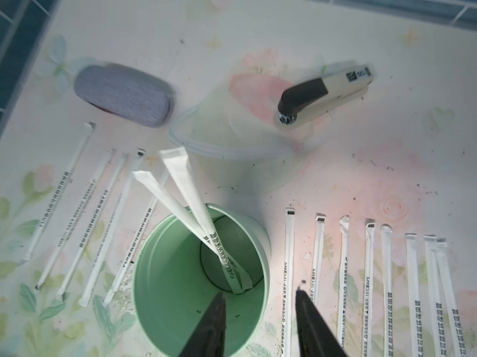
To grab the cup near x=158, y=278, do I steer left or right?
left

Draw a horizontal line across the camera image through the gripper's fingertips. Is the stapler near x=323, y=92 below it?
no

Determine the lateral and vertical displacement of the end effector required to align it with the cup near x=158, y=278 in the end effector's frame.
90 mm to the left, 64 mm down

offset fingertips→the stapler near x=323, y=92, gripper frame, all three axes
92 mm to the right, 70 mm up, 241 mm forward

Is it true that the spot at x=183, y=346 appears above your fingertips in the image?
no

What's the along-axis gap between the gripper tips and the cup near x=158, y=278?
around 65 mm

